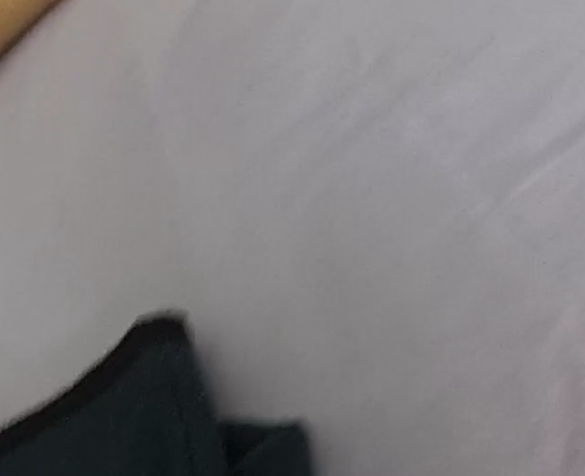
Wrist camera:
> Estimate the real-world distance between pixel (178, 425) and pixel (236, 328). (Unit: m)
0.036 m.
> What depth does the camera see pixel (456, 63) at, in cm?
18.5 cm.
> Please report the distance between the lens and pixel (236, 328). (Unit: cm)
16.2 cm.
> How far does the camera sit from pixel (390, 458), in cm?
11.6 cm.
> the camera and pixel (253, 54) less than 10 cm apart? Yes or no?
No.
